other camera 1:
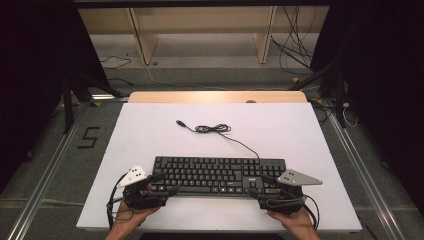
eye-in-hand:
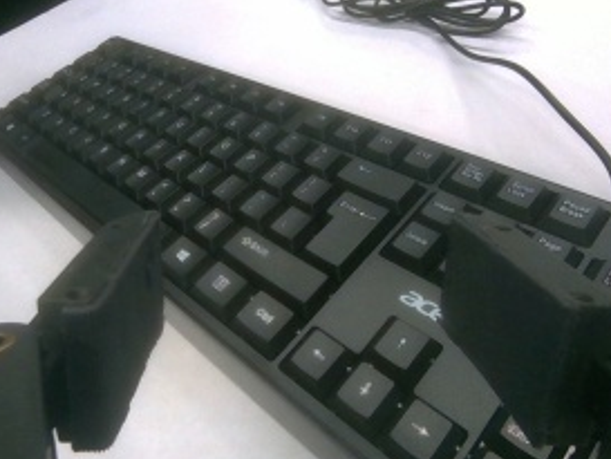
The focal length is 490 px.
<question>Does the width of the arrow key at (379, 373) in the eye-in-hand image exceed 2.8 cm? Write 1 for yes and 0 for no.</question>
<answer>0</answer>
